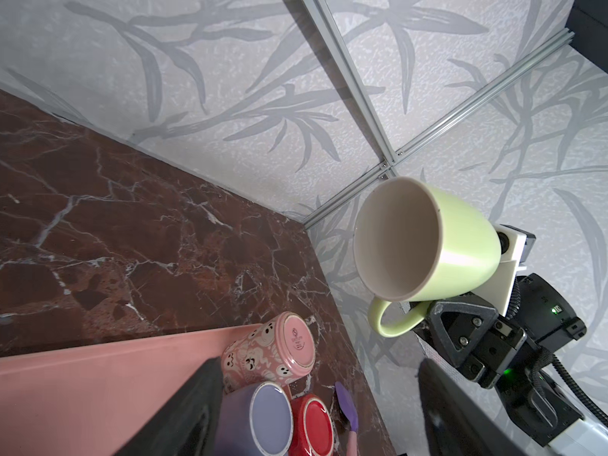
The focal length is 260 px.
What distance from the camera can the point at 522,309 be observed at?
0.902 ft

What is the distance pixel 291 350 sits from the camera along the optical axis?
34.9 cm

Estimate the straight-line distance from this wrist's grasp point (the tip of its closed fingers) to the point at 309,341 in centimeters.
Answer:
32.0

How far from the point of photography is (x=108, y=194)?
0.394 m

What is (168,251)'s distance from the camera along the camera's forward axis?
0.426m

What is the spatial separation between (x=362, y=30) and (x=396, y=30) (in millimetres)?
82

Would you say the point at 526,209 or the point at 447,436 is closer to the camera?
the point at 447,436

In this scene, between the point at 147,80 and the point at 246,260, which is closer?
the point at 147,80

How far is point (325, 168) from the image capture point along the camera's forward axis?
2.636ft

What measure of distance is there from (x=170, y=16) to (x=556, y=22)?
0.957 m

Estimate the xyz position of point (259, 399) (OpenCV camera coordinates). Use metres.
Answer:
(-0.051, 0.189, 0.307)

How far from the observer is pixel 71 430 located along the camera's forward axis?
24.3 centimetres

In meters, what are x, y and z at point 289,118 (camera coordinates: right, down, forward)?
(-0.031, -0.240, 0.604)

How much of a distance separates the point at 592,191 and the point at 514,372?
0.624 meters

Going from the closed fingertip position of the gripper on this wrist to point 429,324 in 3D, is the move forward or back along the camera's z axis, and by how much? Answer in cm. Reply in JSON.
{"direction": "forward", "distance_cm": 12.2}

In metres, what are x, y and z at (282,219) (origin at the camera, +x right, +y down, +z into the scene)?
(-0.066, -0.027, 0.825)

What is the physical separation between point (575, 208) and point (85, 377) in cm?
98.6

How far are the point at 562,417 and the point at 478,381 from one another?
14.8 centimetres

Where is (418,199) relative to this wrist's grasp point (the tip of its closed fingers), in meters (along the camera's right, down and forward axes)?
(0.080, -0.070, 0.093)

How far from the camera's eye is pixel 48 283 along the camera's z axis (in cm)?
28.8

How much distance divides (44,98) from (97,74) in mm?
74

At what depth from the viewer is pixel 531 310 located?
0.886 feet

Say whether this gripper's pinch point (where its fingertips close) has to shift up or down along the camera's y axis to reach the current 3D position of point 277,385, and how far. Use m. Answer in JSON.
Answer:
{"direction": "down", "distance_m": 0.142}

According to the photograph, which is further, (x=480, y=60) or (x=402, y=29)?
(x=480, y=60)

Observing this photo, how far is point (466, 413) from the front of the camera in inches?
2.56

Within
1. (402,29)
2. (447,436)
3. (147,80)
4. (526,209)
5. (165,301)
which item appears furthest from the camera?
(526,209)

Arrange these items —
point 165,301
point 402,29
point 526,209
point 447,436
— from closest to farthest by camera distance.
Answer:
point 447,436 → point 165,301 → point 402,29 → point 526,209
